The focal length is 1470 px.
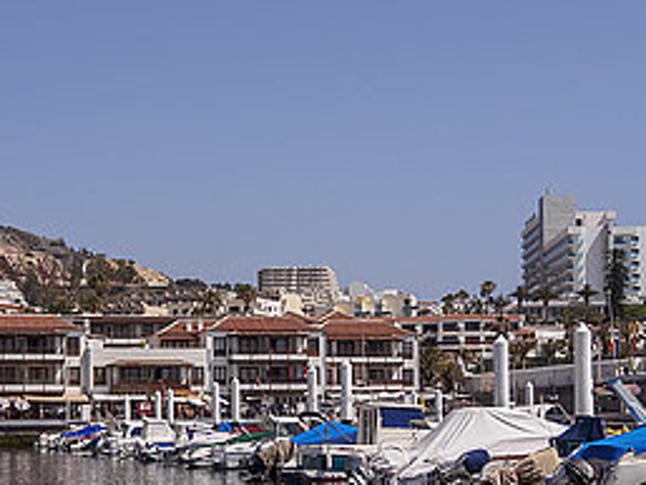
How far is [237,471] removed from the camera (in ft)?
205

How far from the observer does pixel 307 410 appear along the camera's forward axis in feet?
262

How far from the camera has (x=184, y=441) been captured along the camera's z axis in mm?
72801

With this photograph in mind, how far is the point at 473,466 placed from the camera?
42.8 meters

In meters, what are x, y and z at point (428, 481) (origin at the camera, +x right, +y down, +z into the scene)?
(3.24, 7.37, 45.82)

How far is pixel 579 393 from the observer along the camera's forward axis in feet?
156

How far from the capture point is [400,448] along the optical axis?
5350 centimetres

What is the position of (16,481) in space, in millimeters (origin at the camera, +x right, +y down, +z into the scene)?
(-12119, 9445, 57844)

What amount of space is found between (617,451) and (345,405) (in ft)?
98.3

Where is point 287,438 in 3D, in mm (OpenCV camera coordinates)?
(-1438, 7944, 59823)

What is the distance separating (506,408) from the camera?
164 ft

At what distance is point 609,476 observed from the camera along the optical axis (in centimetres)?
3547

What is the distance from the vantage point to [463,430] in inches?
1879

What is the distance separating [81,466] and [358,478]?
86.8 ft
